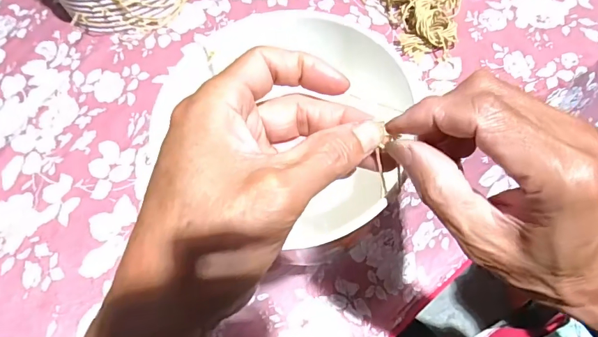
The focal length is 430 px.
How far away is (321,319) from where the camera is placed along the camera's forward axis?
0.43m

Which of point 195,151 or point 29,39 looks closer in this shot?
point 195,151

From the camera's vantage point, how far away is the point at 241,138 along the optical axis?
0.616 ft

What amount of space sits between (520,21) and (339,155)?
388 mm

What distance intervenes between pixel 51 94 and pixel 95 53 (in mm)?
71

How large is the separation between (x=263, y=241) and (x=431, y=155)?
3.40 inches

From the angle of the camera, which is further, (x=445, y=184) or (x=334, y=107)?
(x=334, y=107)

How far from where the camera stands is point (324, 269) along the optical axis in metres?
0.44

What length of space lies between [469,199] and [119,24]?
50.3 centimetres

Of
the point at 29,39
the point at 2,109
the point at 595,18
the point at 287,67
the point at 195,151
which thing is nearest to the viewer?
the point at 195,151

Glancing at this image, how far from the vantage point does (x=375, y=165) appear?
21.8cm

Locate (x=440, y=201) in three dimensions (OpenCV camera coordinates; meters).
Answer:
(0.067, 0.015, 0.192)

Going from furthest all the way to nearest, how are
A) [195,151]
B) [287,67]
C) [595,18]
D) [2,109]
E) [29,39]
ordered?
[29,39] > [2,109] > [595,18] > [287,67] > [195,151]

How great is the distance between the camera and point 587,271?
0.590ft

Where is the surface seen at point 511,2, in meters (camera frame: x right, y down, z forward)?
(0.256, -0.198, 0.471)

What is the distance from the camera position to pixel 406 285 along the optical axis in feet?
1.56

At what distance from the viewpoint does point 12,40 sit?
59.1cm

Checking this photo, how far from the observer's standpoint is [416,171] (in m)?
0.20

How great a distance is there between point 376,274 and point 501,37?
0.30 meters

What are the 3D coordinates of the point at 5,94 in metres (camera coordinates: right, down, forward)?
(-0.333, -0.087, 0.534)

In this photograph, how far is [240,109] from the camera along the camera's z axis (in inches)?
7.58

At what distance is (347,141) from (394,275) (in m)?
0.31

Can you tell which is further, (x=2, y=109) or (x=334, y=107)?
(x=2, y=109)
